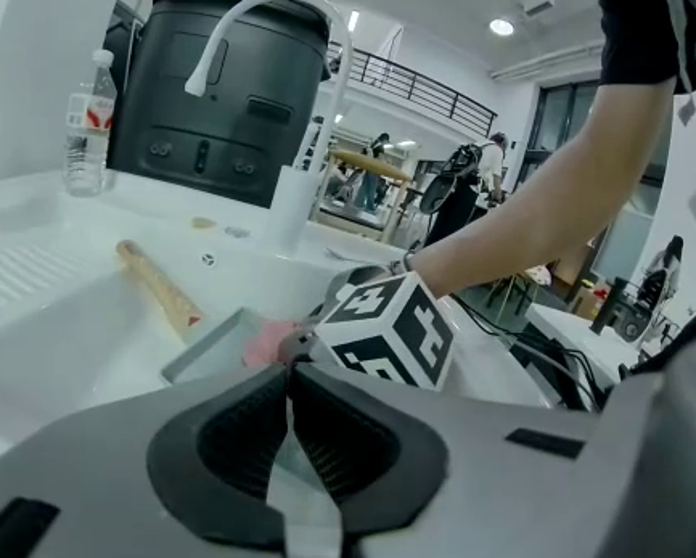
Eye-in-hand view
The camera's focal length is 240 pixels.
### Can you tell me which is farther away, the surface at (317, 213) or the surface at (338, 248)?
The surface at (317, 213) lies farther out.

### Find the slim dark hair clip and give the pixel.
This image doesn't seem to have a slim dark hair clip in it.

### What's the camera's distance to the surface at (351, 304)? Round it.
I'd say 19 cm.

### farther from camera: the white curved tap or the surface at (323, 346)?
It's the white curved tap.

